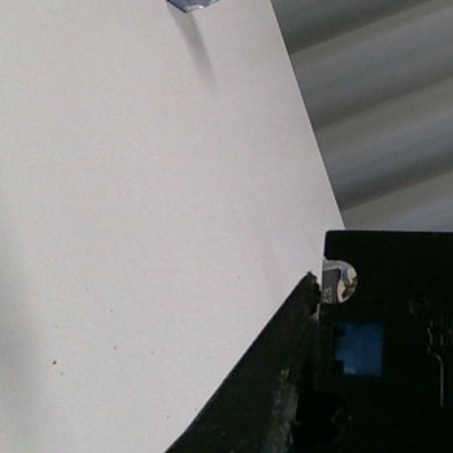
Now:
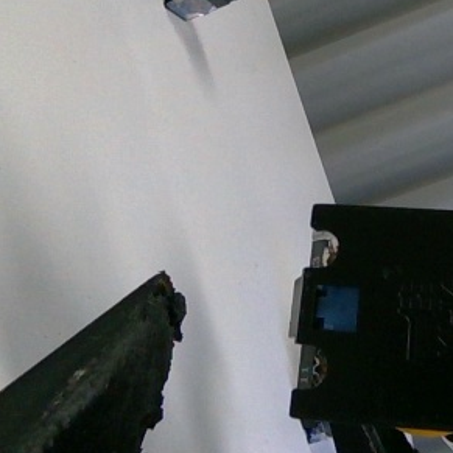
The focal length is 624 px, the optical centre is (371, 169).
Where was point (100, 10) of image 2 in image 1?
[99, 1]
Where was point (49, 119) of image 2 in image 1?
[46, 110]
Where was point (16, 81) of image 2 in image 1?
[13, 71]
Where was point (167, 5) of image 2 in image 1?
out of view
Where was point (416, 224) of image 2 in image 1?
moved
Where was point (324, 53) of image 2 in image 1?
[324, 48]
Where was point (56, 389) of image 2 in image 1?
on the gripper
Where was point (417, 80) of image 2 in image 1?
[418, 75]
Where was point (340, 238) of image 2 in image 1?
moved
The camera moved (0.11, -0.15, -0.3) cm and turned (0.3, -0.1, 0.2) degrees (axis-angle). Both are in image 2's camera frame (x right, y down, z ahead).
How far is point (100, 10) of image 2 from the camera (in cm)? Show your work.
Same point in image 1: (99, 1)
Lens distortion: small
With the camera's turn undone = (99, 1) rotated by (-0.3, 0.1, -0.2) degrees = (100, 6)
Disparity in y = 6 - 10 = -4 px, too small to triangulate
Estimated depth: about 30.7 cm
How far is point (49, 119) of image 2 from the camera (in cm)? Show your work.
Same point in image 1: (46, 110)
Lens distortion: small
With the camera's turn undone = (46, 110) rotated by (-0.3, 0.1, -0.2) degrees = (47, 114)
Disparity in y = 114 - 119 = -5 px, too small to triangulate
Estimated depth: about 23.6 cm
